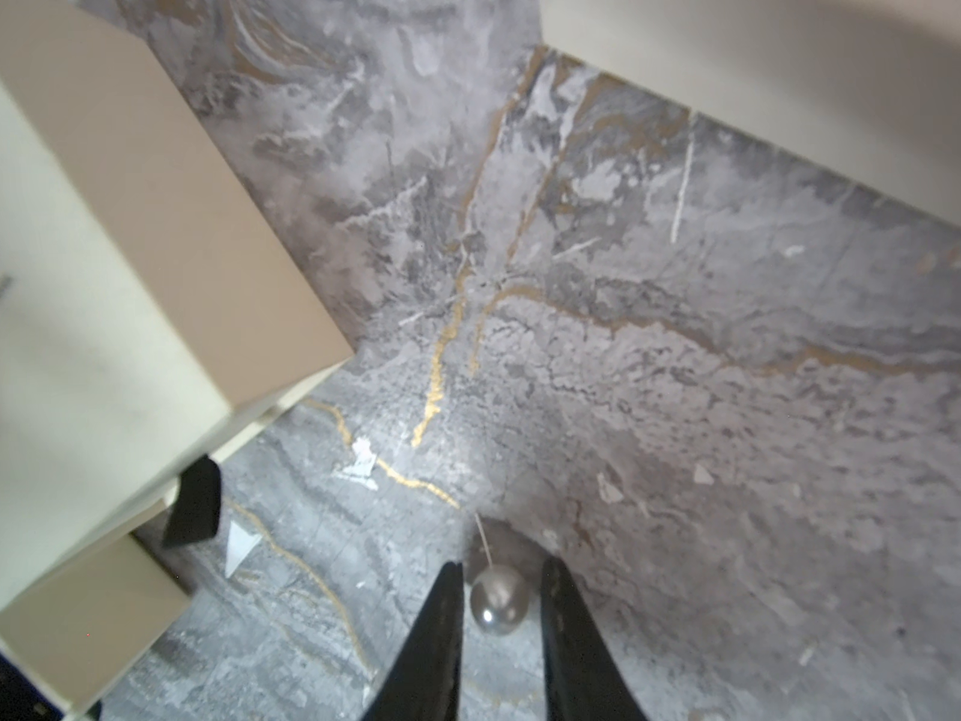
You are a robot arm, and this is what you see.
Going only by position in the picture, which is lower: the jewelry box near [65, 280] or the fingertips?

The fingertips

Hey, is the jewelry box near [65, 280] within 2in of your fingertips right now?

No

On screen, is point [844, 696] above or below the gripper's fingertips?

Below

